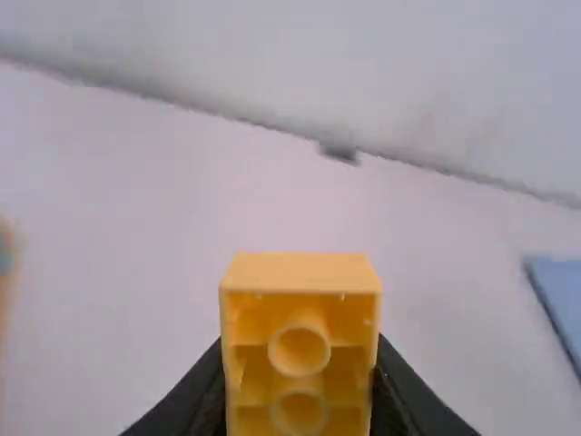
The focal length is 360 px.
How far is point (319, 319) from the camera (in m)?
0.07
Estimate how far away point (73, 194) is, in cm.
32.7
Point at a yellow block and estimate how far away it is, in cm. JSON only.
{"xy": [300, 273], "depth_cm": 7.9}
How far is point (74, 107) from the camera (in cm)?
37.5
